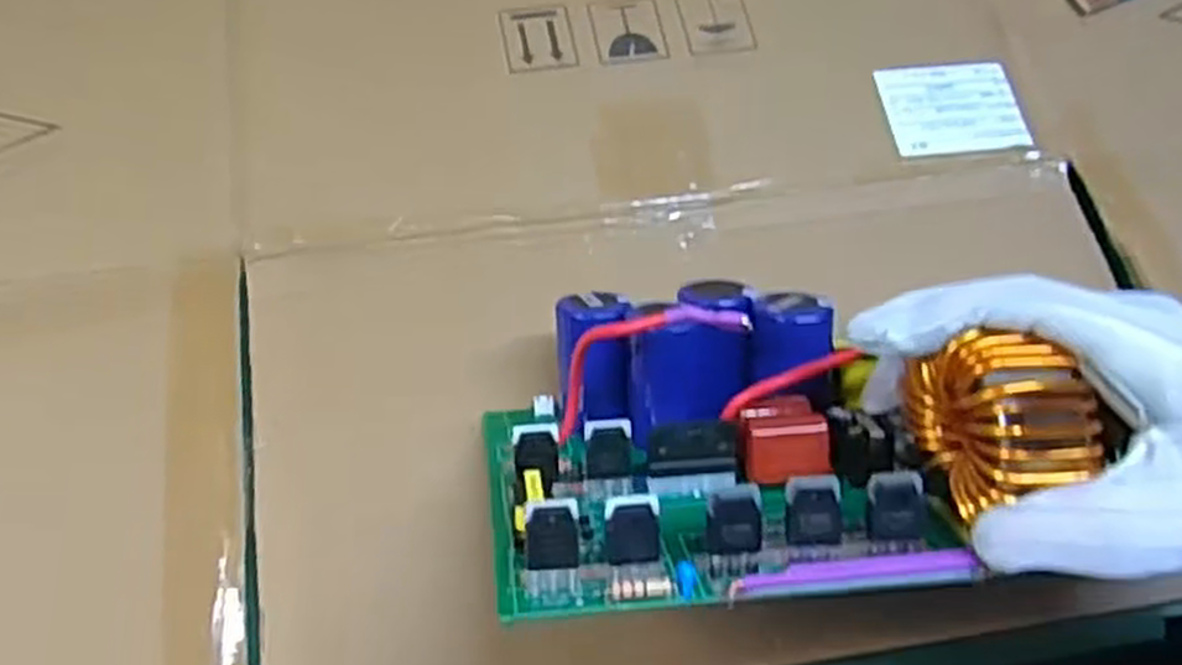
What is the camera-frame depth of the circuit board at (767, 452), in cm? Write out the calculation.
Opposite edges: (488, 475), (1128, 428)
True span across the line of sight: about 22.8 cm
Span in pixels = sqrt((1128 - 488)^2 + (475 - 428)^2) = 642 px
Focal length: about 980 px
Depth = focal length * true span / span in pixels = 980 * 22.8 / 642 = 34.8 cm
